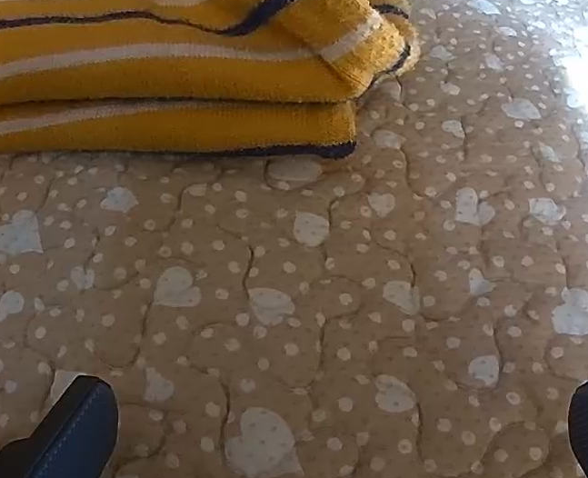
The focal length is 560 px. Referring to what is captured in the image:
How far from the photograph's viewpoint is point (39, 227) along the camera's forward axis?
162 mm

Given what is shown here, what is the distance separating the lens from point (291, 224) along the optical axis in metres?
0.166

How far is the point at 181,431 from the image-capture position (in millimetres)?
126

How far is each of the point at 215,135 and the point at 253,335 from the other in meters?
0.065

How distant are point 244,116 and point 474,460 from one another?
0.387 ft

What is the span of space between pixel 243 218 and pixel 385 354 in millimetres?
59

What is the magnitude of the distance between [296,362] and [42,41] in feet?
0.423

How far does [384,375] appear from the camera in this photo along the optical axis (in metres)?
0.135

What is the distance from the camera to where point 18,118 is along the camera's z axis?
17.4 cm

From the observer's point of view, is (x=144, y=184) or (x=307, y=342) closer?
(x=307, y=342)

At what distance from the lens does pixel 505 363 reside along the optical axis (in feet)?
0.446

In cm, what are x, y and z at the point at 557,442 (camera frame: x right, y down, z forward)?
(6.4, 5.1, 12.1)

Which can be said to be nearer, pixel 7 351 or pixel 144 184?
pixel 7 351

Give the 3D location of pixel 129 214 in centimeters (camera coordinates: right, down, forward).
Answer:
(-5.1, -0.7, 16.7)

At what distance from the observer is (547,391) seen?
12.9cm

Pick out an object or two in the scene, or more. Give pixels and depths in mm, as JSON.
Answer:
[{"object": "folded striped sweater", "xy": [144, 30], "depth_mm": 164}]

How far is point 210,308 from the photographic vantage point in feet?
0.479
